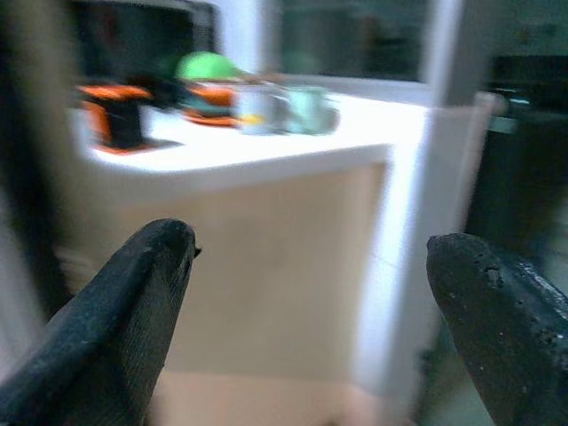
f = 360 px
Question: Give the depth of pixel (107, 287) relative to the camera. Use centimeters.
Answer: Measured from the camera, pixel (107, 287) is 6.5 cm away.

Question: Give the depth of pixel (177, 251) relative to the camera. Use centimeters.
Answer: Measured from the camera, pixel (177, 251) is 8.8 cm away.

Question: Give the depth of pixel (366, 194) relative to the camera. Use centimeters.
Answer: Measured from the camera, pixel (366, 194) is 69.6 cm away.

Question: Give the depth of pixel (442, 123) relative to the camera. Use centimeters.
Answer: Measured from the camera, pixel (442, 123) is 64.3 cm away.

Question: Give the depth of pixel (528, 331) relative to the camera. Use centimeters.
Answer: Measured from the camera, pixel (528, 331) is 6.2 cm away.

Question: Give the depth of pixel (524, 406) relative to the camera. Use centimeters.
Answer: Measured from the camera, pixel (524, 406) is 6.5 cm away.

